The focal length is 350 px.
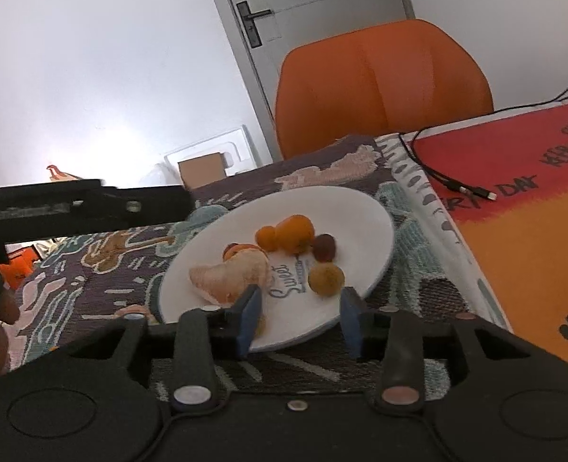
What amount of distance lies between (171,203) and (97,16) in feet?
6.226

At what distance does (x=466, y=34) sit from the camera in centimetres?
100.5

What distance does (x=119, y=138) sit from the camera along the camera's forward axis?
1765 millimetres

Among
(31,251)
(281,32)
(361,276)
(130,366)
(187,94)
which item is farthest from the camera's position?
(31,251)

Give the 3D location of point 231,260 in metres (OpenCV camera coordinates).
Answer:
(-0.043, 0.024, 0.287)

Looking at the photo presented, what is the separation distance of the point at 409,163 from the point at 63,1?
6.548 ft

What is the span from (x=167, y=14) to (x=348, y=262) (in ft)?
5.508

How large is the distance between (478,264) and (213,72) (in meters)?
1.629

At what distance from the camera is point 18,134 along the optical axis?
5.675 feet

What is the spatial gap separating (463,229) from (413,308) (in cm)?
11.6

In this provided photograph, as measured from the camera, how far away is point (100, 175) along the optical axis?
1.880m

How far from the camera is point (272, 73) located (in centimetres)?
158.4

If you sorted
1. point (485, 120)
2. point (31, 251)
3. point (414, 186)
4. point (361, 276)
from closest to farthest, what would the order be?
1. point (361, 276)
2. point (414, 186)
3. point (485, 120)
4. point (31, 251)

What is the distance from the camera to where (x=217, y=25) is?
4.798ft

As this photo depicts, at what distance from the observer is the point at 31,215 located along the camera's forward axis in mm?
103

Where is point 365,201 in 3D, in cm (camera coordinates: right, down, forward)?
(7.4, -2.6, 31.4)

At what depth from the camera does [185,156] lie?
5.897 ft

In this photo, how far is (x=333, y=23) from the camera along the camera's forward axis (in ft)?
4.748

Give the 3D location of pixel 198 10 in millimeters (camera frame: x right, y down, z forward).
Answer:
(-419, -1040, 1419)

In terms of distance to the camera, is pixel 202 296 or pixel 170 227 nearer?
pixel 202 296

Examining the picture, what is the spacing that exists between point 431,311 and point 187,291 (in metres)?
0.204

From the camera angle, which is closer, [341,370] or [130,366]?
[130,366]
